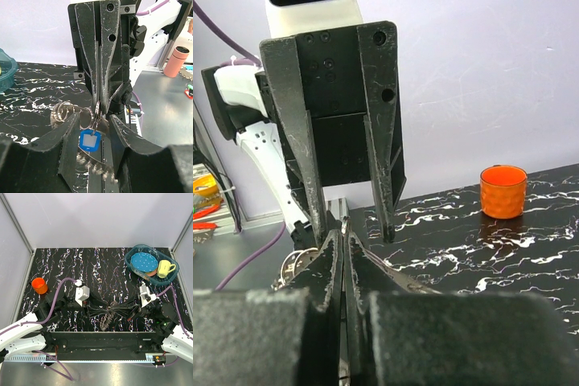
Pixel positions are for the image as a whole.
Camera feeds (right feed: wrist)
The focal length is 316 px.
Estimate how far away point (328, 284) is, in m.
0.084
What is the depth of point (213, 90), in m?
0.494
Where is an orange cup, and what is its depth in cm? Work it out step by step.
Pixel: (502, 190)
Endpoints: (503, 165), (503, 218)
Size in pixels = 218 − 165 = 53 px
Real size ≈ 11.3 cm
Depth = focal length × real size ÷ size in pixels = 316 × 11.3 ÷ 53 = 67.4 cm
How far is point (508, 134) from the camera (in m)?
0.794
